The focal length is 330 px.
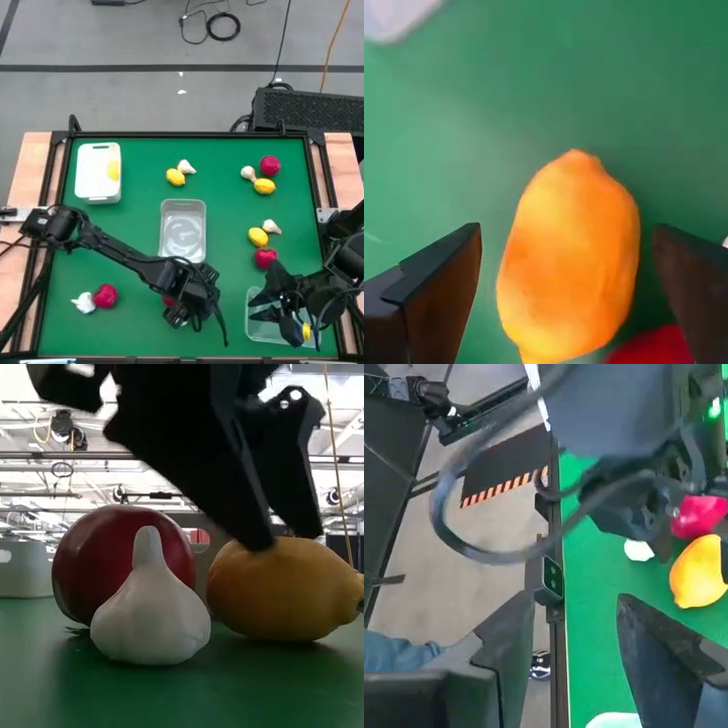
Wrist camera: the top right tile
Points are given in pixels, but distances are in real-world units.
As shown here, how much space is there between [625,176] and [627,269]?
5.0 centimetres

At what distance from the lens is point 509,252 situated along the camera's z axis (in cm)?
11.4

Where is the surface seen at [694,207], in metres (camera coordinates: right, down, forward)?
(0.062, 0.011, 0.139)

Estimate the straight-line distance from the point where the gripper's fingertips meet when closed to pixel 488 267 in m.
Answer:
0.06

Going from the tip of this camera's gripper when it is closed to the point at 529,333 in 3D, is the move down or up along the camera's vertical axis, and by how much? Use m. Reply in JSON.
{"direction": "down", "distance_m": 0.028}

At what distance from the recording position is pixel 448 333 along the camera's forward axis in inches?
3.06

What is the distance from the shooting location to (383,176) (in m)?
0.17

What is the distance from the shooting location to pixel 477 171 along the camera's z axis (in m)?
0.16

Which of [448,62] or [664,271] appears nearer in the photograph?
[664,271]

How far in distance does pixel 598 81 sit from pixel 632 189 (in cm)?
5.1

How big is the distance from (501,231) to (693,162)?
0.09m

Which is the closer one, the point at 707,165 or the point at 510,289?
the point at 510,289

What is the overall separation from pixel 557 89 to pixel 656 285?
0.10m

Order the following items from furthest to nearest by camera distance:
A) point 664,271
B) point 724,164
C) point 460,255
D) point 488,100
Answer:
point 488,100, point 724,164, point 664,271, point 460,255

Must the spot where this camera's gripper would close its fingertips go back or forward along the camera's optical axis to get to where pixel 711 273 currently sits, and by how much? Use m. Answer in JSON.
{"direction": "back", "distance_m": 0.030}

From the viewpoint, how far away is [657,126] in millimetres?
143

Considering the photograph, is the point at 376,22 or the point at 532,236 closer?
the point at 532,236

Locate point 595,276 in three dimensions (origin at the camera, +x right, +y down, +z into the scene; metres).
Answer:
(0.015, 0.029, 0.099)

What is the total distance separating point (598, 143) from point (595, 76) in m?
0.03

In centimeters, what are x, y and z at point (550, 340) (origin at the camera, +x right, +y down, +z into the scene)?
(0.1, 4.9, 10.1)

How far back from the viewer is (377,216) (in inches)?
6.58

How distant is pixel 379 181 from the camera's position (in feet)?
0.55

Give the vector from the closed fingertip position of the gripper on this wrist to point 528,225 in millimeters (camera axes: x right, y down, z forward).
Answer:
(-14, -6, 1)

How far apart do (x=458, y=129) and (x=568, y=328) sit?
0.10 metres

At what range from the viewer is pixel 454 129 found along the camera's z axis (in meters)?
0.16

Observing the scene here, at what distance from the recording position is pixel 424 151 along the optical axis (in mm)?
163

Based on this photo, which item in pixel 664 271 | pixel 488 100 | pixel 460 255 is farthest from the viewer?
pixel 488 100
